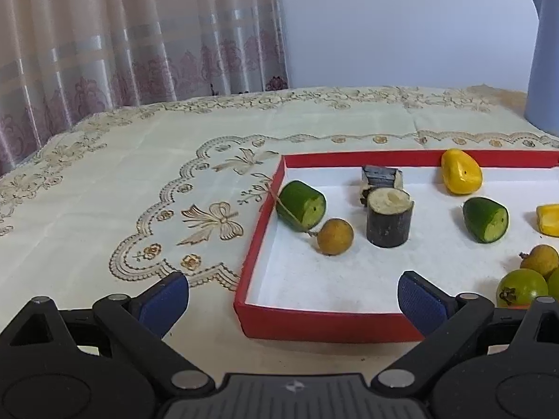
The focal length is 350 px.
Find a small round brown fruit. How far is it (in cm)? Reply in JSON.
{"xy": [337, 234], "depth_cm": 24.9}
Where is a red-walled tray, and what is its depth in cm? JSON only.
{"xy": [295, 293], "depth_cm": 23.3}
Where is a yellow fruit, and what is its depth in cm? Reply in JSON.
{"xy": [462, 174], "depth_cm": 29.5}
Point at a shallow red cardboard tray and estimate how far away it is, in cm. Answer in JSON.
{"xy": [264, 323], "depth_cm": 19.1}
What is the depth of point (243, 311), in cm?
18.8
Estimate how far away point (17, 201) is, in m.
0.388
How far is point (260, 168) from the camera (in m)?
0.396
